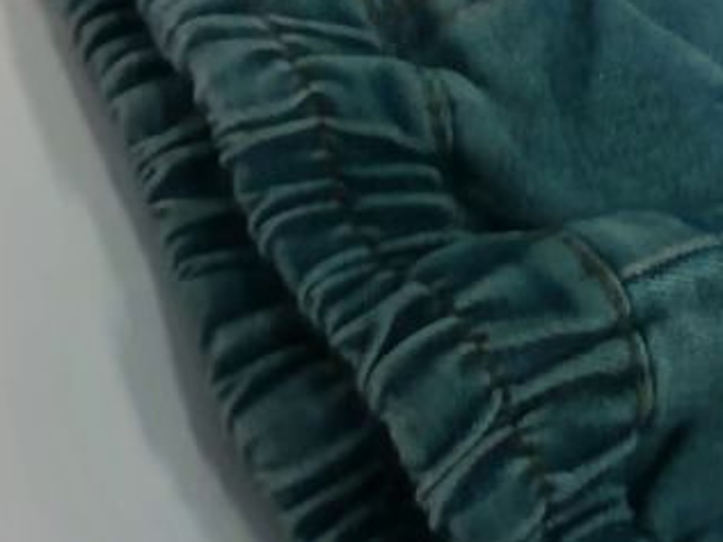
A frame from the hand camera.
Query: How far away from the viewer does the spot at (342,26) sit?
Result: about 227 millimetres
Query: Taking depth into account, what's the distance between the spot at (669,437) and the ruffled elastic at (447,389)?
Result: about 53 millimetres
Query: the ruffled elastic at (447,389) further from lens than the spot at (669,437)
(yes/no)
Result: no
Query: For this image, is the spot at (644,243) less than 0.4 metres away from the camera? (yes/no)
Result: yes
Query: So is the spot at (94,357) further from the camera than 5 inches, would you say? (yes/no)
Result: yes
